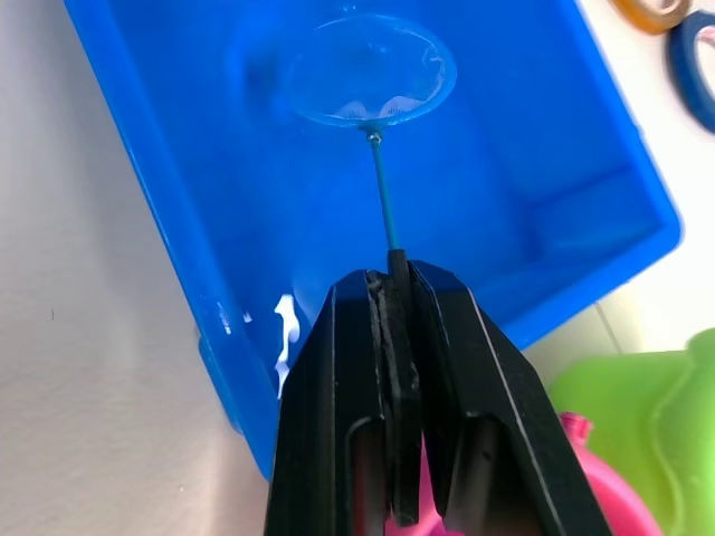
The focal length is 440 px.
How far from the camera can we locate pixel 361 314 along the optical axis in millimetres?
70

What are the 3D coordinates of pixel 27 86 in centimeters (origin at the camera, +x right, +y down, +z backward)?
(-12.7, -6.9, -16.6)

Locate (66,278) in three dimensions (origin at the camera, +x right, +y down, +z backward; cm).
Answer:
(-10.9, 0.5, -16.2)

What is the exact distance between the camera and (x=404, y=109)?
0.17 m

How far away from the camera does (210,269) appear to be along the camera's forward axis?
12.9cm

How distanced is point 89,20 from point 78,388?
122mm

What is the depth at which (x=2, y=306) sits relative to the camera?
0.15 meters

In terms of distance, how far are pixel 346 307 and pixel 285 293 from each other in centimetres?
12.0

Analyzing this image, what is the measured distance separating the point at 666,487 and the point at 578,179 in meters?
0.14

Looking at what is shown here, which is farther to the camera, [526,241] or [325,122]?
[526,241]

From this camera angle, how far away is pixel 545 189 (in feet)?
0.77

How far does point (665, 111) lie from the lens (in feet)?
1.15

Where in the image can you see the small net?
[369, 73]

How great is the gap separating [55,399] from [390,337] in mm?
146

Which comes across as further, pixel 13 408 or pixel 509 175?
pixel 509 175

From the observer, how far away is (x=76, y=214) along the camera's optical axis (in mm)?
166

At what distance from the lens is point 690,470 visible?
163 mm

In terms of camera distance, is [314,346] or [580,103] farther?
[580,103]
